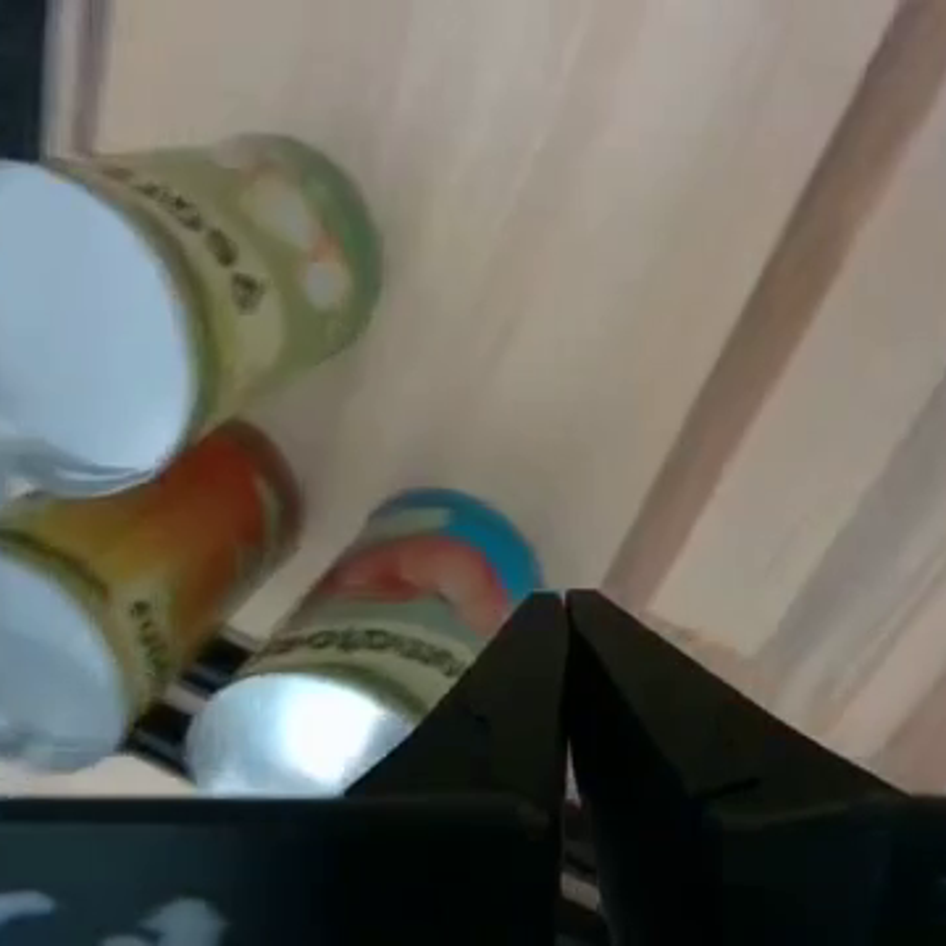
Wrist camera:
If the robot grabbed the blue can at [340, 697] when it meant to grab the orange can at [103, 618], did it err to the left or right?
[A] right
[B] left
[A]
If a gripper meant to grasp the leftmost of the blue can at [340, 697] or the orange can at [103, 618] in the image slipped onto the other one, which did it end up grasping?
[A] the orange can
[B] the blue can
[B]
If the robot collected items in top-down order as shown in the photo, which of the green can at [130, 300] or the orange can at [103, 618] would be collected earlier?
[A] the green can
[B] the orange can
[A]
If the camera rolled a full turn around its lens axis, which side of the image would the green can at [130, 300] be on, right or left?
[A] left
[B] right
[A]
